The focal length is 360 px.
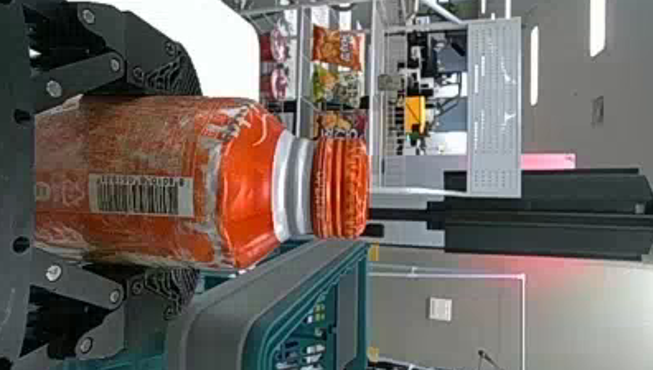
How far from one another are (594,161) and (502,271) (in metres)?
2.305

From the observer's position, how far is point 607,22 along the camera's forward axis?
348.3 centimetres

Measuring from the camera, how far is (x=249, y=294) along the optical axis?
24.3cm

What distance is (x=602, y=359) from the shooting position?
6.090ft

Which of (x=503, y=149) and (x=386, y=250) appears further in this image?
(x=386, y=250)

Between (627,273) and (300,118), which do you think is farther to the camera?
(627,273)

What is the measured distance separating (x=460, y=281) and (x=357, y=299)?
1827 millimetres

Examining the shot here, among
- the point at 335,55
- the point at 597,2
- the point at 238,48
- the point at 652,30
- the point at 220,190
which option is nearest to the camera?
the point at 220,190

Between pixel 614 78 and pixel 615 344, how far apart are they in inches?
102.40

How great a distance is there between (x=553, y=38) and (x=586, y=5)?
2.458 ft

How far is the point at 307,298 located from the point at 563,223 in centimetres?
131.9

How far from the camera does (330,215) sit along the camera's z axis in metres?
0.134

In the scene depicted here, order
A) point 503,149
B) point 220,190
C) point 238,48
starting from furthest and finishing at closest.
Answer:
point 503,149, point 238,48, point 220,190

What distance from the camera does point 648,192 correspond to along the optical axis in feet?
4.083

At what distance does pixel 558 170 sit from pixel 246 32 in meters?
1.317

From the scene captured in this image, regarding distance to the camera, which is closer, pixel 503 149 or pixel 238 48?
pixel 238 48

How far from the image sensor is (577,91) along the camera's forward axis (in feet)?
12.740

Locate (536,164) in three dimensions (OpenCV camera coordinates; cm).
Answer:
(112.5, -11.0, 187.7)

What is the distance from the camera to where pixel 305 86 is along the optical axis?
143.0cm

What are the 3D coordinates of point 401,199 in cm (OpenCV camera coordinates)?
(45.6, 8.5, 216.5)

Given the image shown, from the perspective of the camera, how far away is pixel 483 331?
2.035 metres

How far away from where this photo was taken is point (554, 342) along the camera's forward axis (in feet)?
6.318

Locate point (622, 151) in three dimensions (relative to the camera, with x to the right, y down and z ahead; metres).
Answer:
(2.571, -0.294, 3.018)
